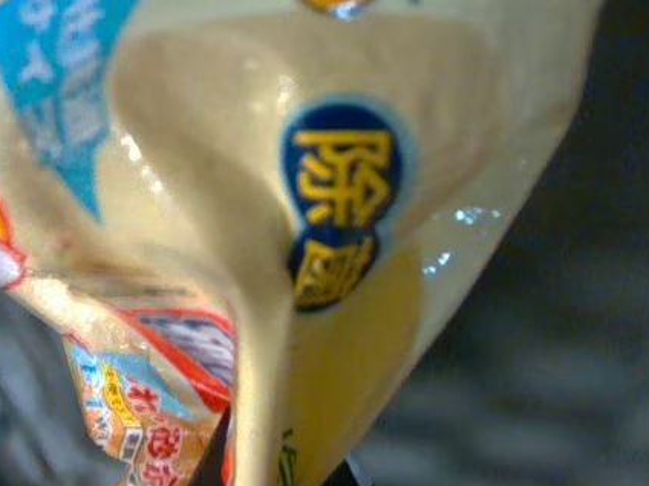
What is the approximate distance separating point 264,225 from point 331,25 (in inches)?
1.21

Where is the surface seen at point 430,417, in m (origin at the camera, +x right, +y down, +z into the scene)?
(0.031, 0.052, 0.150)

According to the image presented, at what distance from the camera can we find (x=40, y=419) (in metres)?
0.17

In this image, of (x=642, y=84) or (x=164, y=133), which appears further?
(x=642, y=84)

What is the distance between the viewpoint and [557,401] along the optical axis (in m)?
0.14

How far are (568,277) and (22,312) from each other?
16.1 cm

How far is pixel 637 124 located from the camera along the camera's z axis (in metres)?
0.12

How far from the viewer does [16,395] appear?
164 mm

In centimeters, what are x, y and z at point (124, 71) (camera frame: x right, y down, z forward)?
(-3.1, -2.6, 7.4)

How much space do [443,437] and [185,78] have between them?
127 mm

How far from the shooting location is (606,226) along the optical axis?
124mm

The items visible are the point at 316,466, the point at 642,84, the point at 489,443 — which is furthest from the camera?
the point at 489,443

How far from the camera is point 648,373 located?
0.14m

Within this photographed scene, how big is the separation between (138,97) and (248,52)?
18 mm

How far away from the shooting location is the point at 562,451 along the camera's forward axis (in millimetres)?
147

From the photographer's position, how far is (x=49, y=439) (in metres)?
0.17

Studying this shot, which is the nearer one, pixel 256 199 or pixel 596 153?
pixel 256 199

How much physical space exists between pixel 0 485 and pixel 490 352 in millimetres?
179

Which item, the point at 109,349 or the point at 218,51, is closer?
the point at 218,51

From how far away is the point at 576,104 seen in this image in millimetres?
116

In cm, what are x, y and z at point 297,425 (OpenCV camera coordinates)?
(-0.4, 2.7, 7.3)

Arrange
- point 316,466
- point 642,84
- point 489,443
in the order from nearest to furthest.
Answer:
point 316,466, point 642,84, point 489,443
